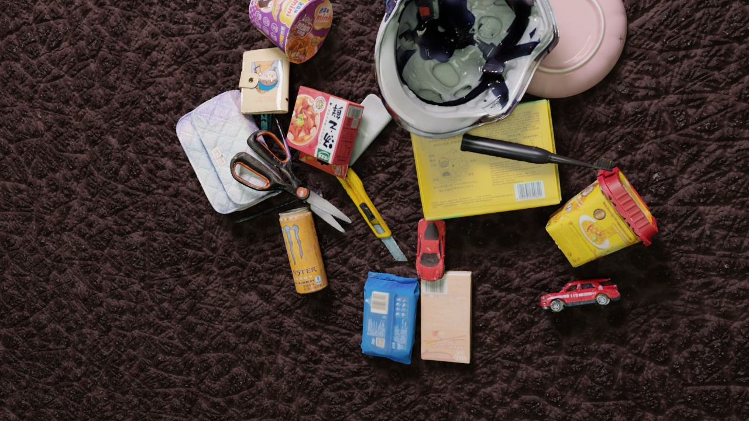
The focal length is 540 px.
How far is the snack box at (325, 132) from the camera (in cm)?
88.8
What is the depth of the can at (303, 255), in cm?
94.6
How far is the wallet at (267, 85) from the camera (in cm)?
90.8
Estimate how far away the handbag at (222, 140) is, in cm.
93.9
